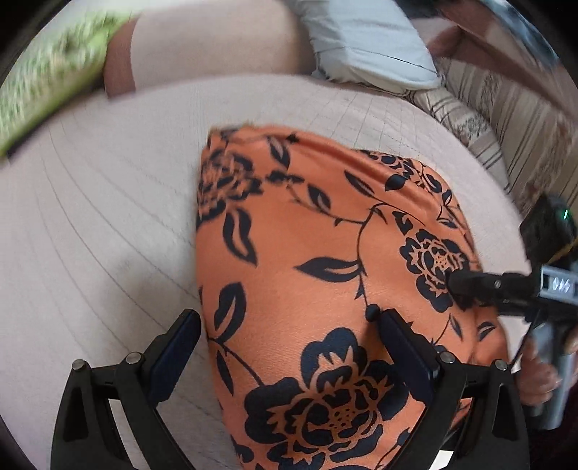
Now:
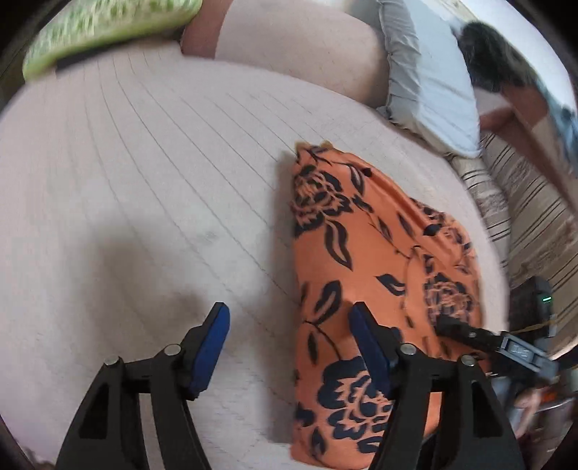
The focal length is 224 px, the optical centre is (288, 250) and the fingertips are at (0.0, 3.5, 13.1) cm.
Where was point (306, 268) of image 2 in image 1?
[201, 271]
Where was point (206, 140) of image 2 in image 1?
[123, 171]
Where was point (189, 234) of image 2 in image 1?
[108, 267]
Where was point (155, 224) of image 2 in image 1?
[84, 266]
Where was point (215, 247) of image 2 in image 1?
[130, 273]
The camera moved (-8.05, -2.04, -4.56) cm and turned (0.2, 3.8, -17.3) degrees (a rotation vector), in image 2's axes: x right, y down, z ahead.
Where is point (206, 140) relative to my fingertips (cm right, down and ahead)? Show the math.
Same point in image 1: (123, 171)
Lens distortion: too large to triangulate
Depth ≈ 24.8 cm
Right of the camera ≈ -10.6 cm
Down from the camera ≈ -14.0 cm
Offset = (right, down, depth) - fingertips = (-10.6, -14.0, 24.8) - (0.0, 3.5, 13.1) = (-10.6, -17.5, 11.7) cm
Between the fingers? no
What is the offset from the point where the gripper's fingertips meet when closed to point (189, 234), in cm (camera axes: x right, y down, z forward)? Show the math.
Same point in image 1: (108, 267)
Lens distortion: too large to triangulate
Depth ≈ 19.0 cm
Right of the camera ≈ -9.1 cm
Down from the camera ≈ -1.4 cm
Offset = (right, down, depth) - fingertips = (-9.1, -1.4, 19.0) - (0.0, 3.5, 13.1) = (-9.1, -4.9, 5.9) cm
Between the fingers? no
